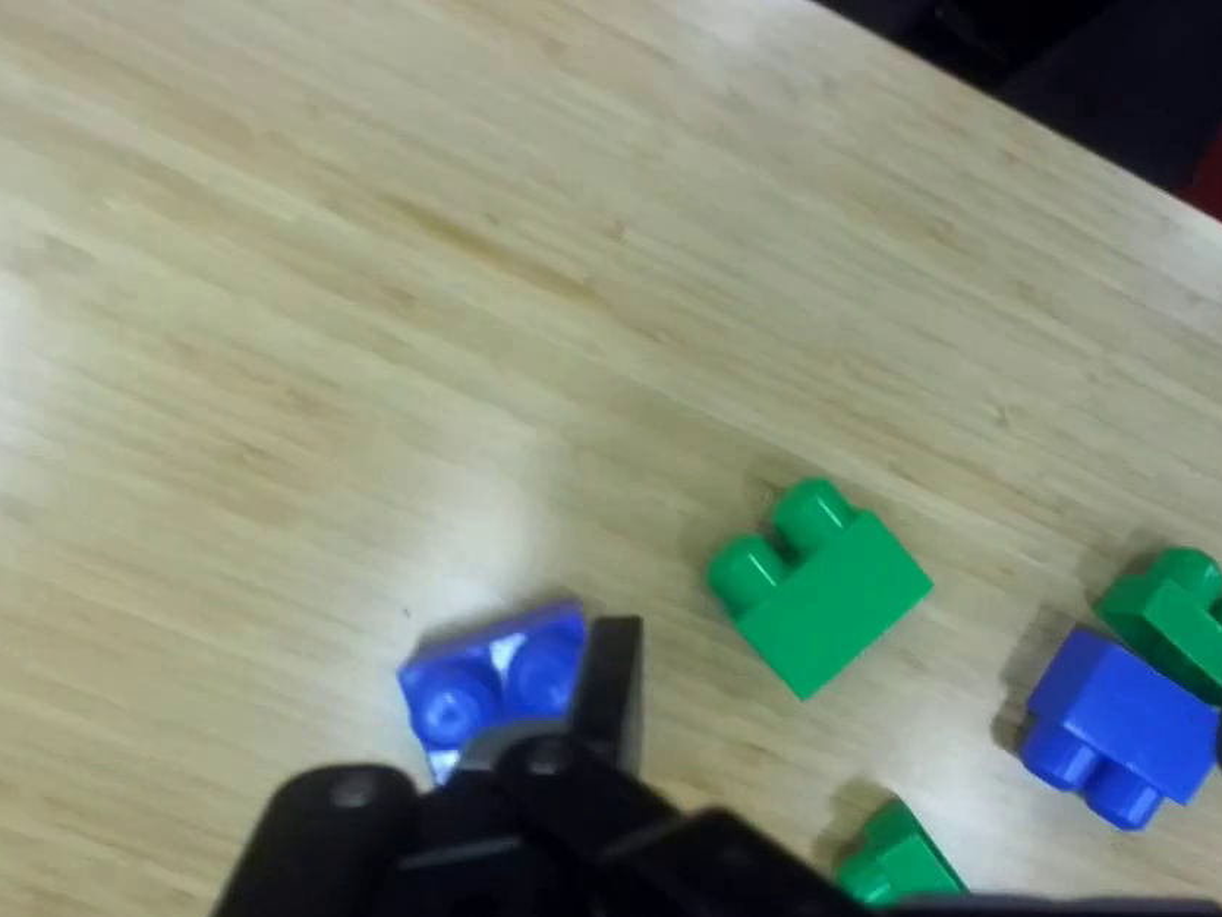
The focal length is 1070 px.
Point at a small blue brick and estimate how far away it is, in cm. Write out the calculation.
Pixel: (1121, 734)
Edge pixels: (1038, 685), (1199, 786)
Span in the image = √((1199 − 1038)² + (786 − 685)²) = 190 px
True span ≈ 6.8 cm
Depth = focal length × true span ÷ span in the image = 1070 × 6.8 ÷ 190 = 38.3 cm
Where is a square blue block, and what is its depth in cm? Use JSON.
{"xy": [484, 678], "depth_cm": 35.3}
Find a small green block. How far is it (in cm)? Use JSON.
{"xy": [900, 869], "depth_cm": 39.0}
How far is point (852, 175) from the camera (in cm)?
39.7
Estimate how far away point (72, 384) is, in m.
0.362
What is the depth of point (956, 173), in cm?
40.2
